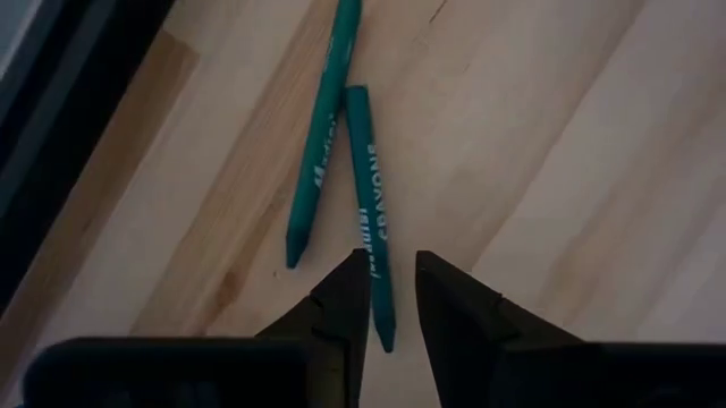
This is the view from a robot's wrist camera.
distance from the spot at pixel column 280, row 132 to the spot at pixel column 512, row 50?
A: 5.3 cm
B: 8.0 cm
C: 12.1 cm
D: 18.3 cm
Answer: B
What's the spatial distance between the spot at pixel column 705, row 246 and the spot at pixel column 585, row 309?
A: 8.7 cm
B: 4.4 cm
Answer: B
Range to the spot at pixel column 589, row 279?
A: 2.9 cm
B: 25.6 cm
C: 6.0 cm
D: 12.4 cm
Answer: D
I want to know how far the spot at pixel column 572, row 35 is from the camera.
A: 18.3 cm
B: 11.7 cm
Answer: B
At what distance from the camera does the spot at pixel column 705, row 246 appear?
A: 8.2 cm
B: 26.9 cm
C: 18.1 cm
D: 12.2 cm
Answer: D
